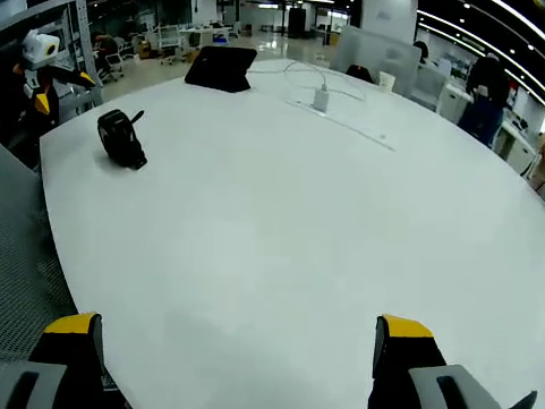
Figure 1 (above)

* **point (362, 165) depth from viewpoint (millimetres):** 390
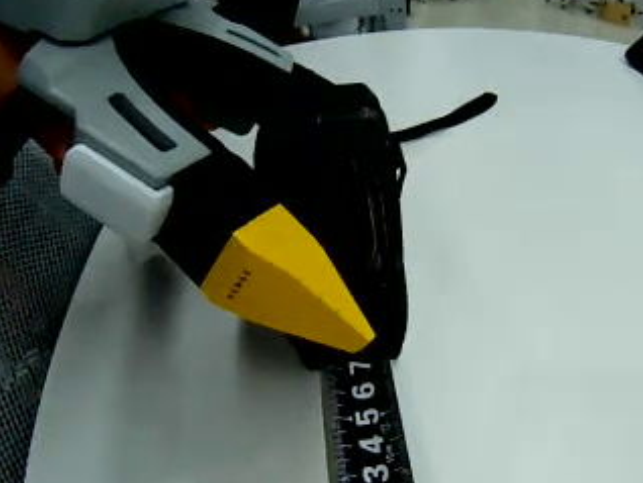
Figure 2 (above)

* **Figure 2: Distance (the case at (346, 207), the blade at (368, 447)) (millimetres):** 76
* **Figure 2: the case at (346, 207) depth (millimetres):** 133
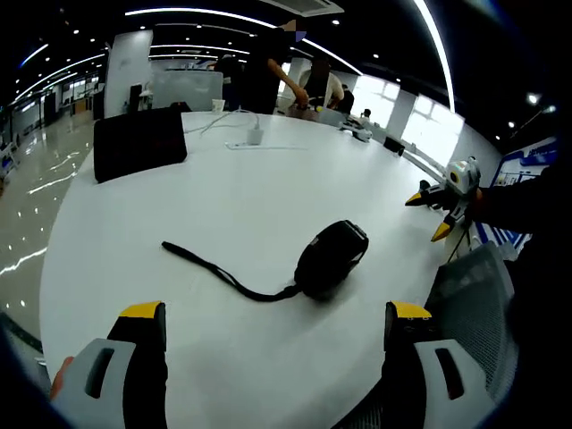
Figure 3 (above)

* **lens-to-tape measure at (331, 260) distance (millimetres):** 182
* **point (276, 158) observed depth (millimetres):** 534
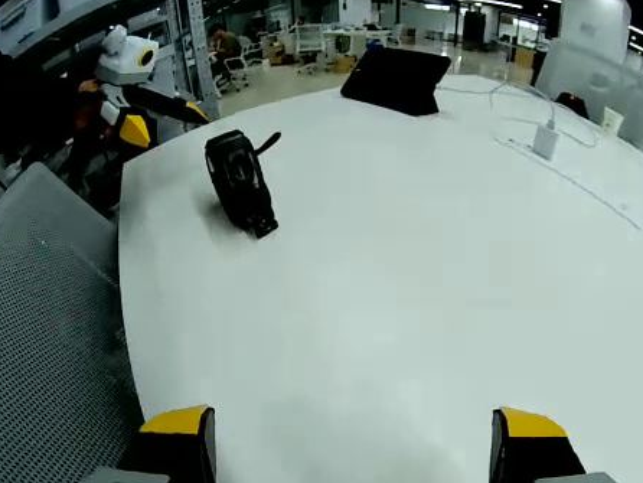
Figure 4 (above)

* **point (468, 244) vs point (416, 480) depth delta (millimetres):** 128
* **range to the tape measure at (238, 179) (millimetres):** 287
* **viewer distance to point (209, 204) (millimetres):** 337
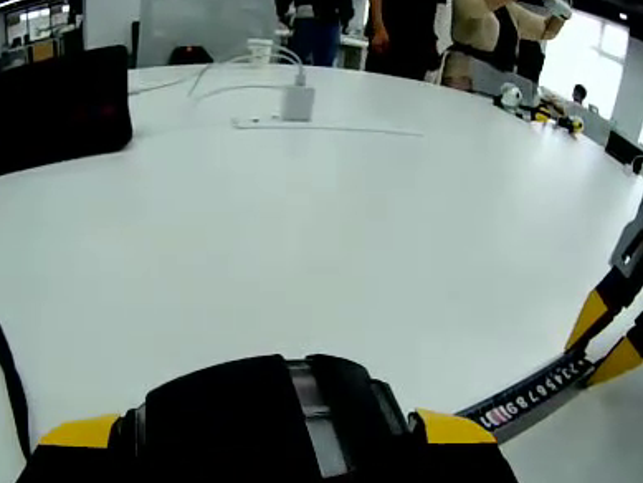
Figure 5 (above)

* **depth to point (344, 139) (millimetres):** 465
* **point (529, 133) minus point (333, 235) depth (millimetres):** 585
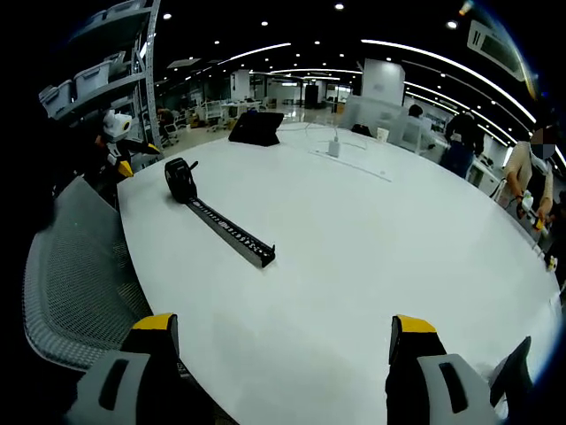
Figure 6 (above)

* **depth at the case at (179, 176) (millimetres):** 328
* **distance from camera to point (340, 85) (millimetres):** 4251
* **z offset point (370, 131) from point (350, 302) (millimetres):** 829
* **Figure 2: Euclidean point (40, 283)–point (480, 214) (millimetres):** 268
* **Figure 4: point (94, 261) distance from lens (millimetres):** 288
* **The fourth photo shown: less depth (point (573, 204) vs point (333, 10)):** point (573, 204)
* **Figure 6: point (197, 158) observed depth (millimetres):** 521
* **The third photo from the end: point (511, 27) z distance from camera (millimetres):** 3494
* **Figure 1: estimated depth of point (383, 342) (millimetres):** 84
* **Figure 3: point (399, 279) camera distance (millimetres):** 278
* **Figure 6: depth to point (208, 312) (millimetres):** 181
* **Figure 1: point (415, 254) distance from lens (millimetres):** 270
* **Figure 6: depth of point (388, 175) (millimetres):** 465
